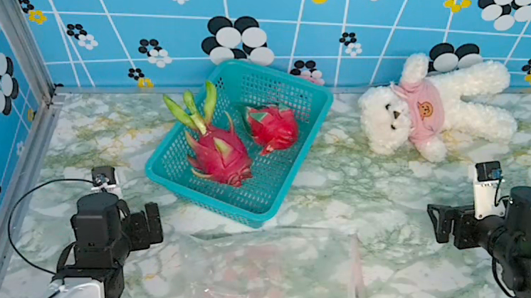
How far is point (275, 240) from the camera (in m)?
0.97
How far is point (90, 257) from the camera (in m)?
0.71
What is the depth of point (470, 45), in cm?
117.5
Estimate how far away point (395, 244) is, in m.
0.98
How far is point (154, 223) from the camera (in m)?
0.86
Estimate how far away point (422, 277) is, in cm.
93.9
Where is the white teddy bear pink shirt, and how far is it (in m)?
(426, 104), 1.078 m
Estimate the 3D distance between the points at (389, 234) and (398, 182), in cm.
12.4
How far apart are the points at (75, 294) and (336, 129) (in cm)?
70.4
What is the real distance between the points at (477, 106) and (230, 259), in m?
0.60
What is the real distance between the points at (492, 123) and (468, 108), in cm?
5.8
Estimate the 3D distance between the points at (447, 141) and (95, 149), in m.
0.76
